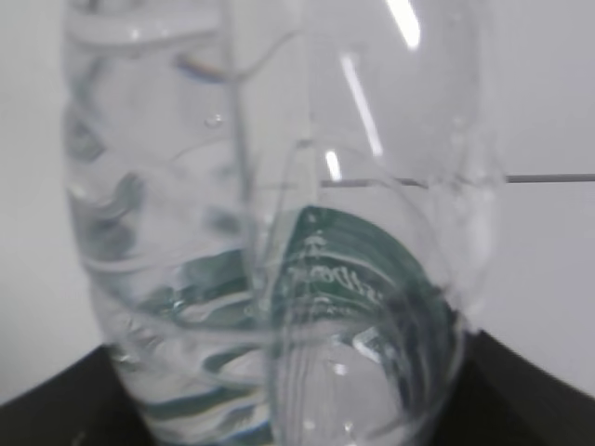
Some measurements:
Comparing the point at 68,383 with the point at 40,233, the nearer to the camera is the point at 68,383.
The point at 13,57 appears at a camera distance of 0.273 meters.
Measured in 3D, the distance from the point at 68,383 to the point at 24,137 is 0.251 meters.
In the real scene, the point at 491,367 and the point at 40,233 are separated by 0.288 meters, point to point.
Depth-wise, the point at 39,312 exceeds the point at 491,367 by 0.207 meters.
